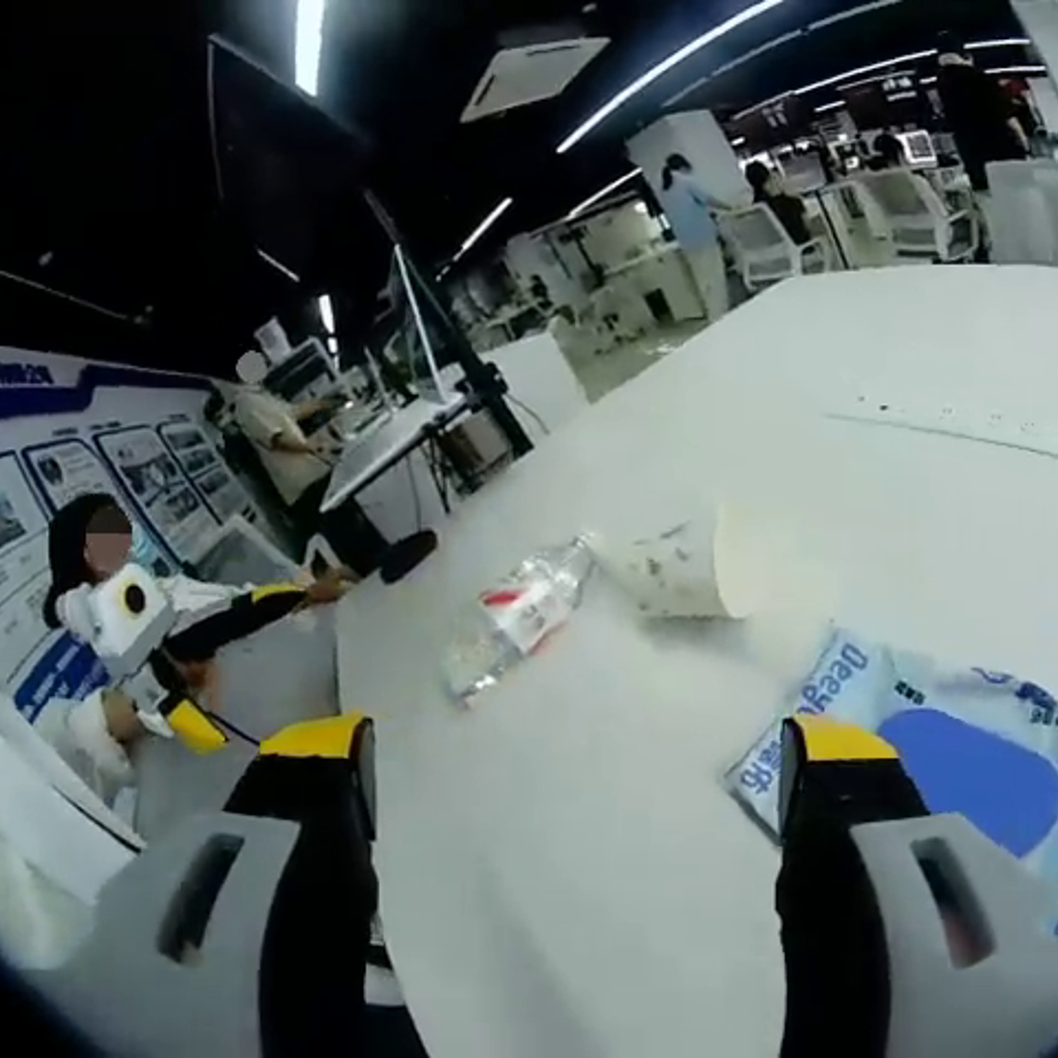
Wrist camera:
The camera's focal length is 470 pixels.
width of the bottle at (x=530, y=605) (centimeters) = 6
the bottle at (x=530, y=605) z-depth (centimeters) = 34
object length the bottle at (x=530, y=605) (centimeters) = 15
